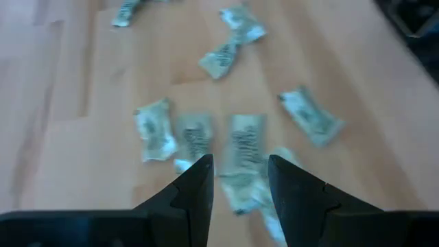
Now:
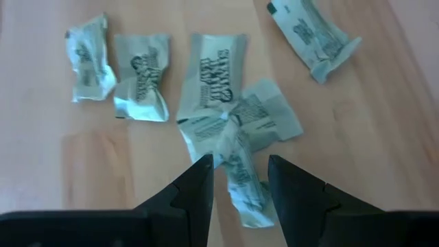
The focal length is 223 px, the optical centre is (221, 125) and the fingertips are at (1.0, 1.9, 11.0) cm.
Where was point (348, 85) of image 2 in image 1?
[337, 150]
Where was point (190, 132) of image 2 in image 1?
[230, 184]
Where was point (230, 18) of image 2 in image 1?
[253, 103]
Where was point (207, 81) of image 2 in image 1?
[240, 147]
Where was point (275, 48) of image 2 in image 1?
[285, 124]
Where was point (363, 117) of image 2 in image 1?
[350, 173]
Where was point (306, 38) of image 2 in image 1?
[307, 118]
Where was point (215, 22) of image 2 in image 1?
[243, 106]
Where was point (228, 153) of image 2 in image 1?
[260, 199]
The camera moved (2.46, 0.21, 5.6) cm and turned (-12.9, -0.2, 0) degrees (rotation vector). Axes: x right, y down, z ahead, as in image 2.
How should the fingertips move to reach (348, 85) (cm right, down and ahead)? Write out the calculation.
Match in image 1: (337, 150)
Lens distortion: small
Without the rotation = (337, 150) rotated by (12.9, 0.2, 0) degrees = (338, 100)
Disparity in y = 100 − 85 = 15 px
Pixels from centre = 100 − 125 = -25 px
Depth = (focal length × move down − pixels from centre × move ahead) / disparity = (223 × 0.21 − (-25) × 5.6) / 15 = (46.83 − (-140)) / 15 = 186.83 / 15 = 12.5 cm
Right of the camera = (x − centre x) × depth / focal length = (348 − 221) × 12.5 / 223 = 7.1 cm
Down from the camera = (y − centre y) × depth / focal length = (85 − 125) × 12.5 / 223 = -2.2 cm
From the fingertips = (right, down, depth) − fingertips = (7.1, -2.2, 12.5) − (1.0, 1.9, 11.0) = (6.1, -4.1, 1.5) cm
Would the fingertips close on that exact spot? no
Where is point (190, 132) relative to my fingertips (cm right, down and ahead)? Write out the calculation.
Match in image 1: (230, 184)
Lens distortion: small
Without the rotation = (230, 184) rotated by (12.9, 0.2, 0) degrees = (230, 132)
Disparity in x = 230 − 190 = 40 px
Pixels from centre = 230 − 221 = 9 px
Depth = (focal length × move right − pixels from centre × move ahead) / disparity = (223 × 2.46 − 9 × 5.6) / 40 = (548.58 − 50.4) / 40 = 498.18 / 40 = 12.5 cm
Right of the camera = (x − centre x) × depth / focal length = (190 − 221) × 12.5 / 223 = -1.7 cm
Down from the camera = (y − centre y) × depth / focal length = (132 − 125) × 12.5 / 223 = 0.4 cm
From the fingertips = (right, down, depth) − fingertips = (-1.7, 0.4, 12.5) − (1.0, 1.9, 11.0) = (-2.7, -1.5, 1.5) cm
Would the fingertips close on that exact spot? no
